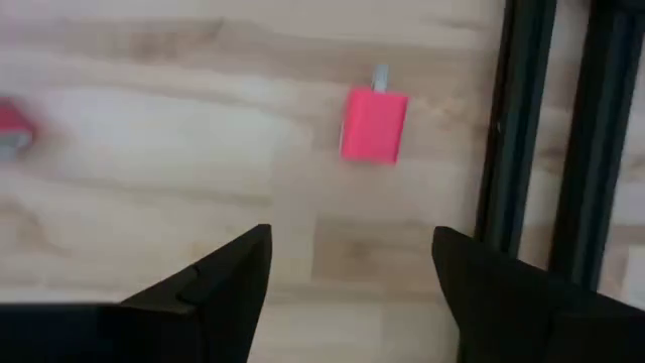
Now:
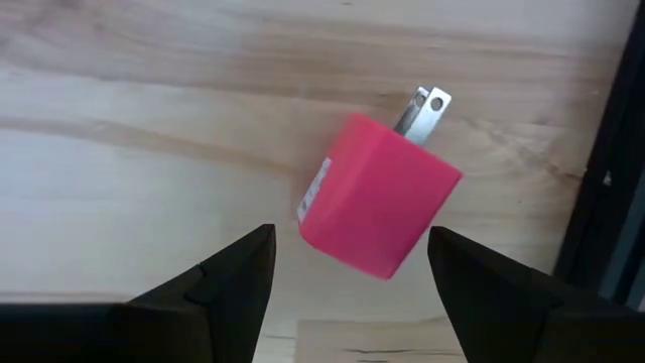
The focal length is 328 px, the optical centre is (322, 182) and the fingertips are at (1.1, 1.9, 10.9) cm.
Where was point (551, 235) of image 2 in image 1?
[475, 166]
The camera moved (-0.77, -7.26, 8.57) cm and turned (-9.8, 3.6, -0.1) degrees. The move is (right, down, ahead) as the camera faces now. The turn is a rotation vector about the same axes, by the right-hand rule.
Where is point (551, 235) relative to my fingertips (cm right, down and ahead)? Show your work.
Same point in image 1: (475, 166)
Lens distortion: small
With the camera's turn undone = (475, 166) rotated by (9.8, -3.6, 0.1) degrees = (454, 110)
Shift in y = 110 - 235 = -125 px
Pixels from centre = 110 - 182 = -72 px
Depth = (focal length * move down - pixels from centre * move ahead) / shift = (328 * (-7.26) - (-72) * 8.57) / (-125) = (-2381.28 - (-617.04)) / (-125) = -1764.24 / (-125) = 14.1 cm
Right of the camera ~ 10.0 cm
Down from the camera ~ 2.3 cm
From the fingertips = (right, down, depth) - fingertips = (10.0, 2.3, 14.1) - (1.1, 1.9, 10.9) = (8.9, 0.4, 3.2) cm
Would closing now pinch that exact spot? no
